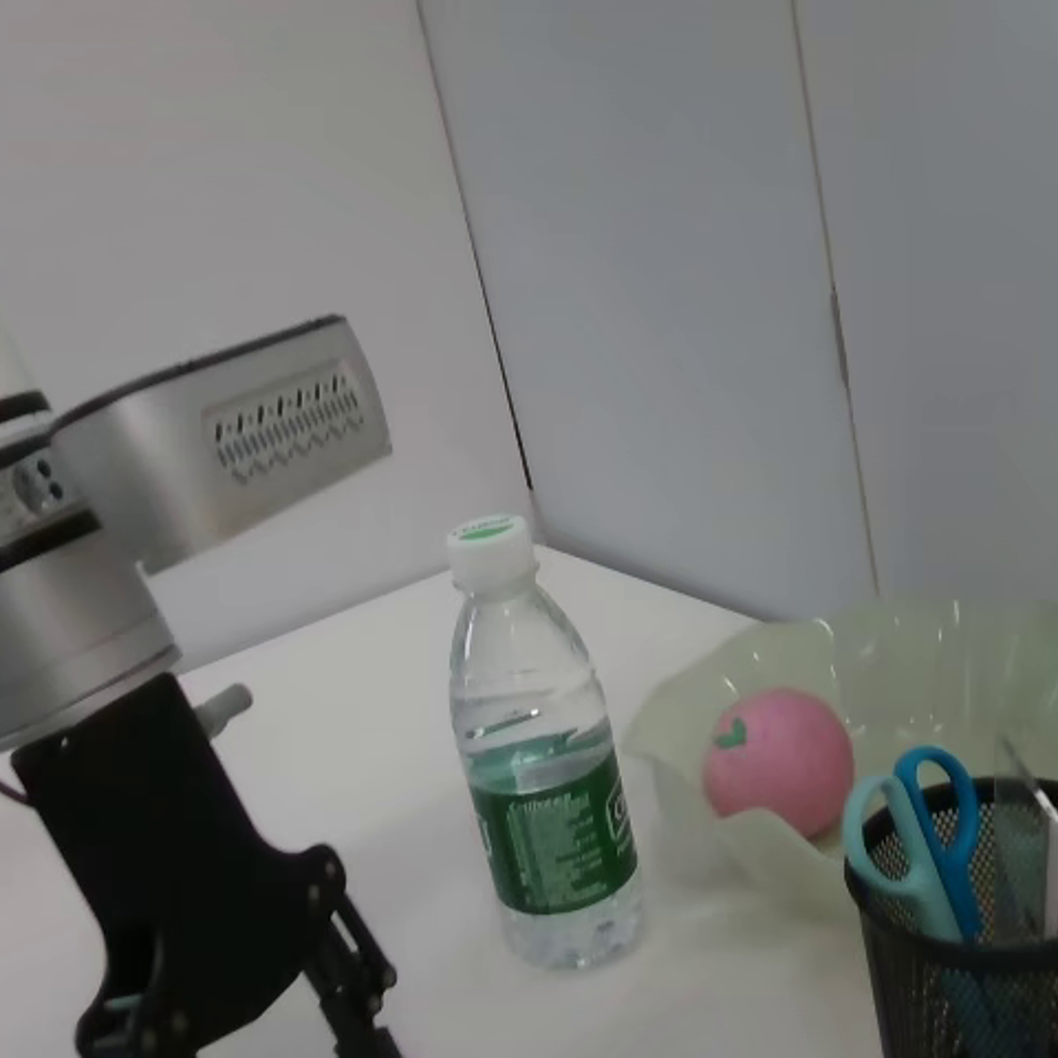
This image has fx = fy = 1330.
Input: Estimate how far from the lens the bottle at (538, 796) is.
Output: 49.9 cm
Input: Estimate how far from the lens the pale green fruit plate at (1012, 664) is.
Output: 60.8 cm
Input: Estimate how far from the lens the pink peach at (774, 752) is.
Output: 55.4 cm
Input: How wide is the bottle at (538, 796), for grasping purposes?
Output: 5.8 cm
